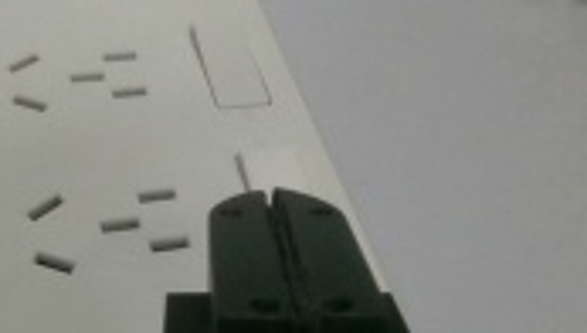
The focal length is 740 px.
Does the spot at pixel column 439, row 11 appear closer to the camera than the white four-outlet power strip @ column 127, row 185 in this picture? No.
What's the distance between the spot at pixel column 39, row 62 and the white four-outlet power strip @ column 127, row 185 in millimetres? 43 mm.
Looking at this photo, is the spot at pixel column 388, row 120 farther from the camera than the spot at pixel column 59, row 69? Yes.
